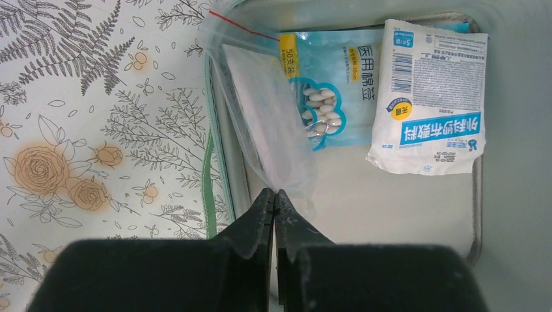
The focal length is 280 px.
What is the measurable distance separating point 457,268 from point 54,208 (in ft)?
0.961

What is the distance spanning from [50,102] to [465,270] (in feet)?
0.922

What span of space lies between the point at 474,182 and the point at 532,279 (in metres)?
0.083

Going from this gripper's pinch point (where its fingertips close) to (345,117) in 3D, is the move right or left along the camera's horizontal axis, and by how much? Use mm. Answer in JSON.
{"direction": "right", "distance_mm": 55}

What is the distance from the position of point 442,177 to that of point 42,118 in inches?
13.43

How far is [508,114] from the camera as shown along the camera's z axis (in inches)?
8.12

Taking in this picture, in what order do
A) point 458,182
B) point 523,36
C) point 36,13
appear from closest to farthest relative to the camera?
1. point 523,36
2. point 36,13
3. point 458,182

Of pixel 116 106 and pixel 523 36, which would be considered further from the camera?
pixel 116 106

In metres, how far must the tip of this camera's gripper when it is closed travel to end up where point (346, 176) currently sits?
0.112

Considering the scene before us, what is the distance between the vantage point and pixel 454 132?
0.692 ft

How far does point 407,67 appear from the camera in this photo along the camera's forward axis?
19.7cm

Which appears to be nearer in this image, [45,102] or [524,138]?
[524,138]

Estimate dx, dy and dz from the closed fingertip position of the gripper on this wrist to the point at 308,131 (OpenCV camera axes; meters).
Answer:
(0.026, -0.040, 0.067)

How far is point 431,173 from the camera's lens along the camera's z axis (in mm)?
215

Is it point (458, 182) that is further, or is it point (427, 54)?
point (458, 182)

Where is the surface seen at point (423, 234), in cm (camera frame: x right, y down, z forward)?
(13.6, 7.0, 25.9)

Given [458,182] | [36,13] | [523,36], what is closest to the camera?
[523,36]

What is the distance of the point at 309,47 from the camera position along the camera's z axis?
0.206m

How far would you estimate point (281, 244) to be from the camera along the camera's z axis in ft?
0.252

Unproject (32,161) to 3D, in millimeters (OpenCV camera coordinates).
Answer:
(-200, 2, 226)

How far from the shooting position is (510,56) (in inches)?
7.81

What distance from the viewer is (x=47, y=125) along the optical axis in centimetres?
22.2

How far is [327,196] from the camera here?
0.801 feet

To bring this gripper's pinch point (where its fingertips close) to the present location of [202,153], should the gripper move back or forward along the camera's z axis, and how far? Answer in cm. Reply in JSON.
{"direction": "forward", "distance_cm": 8.8}

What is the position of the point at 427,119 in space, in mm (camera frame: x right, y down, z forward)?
(110, -29, 204)

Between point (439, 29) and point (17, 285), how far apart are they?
15.94 inches

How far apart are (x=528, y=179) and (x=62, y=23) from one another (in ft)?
1.190
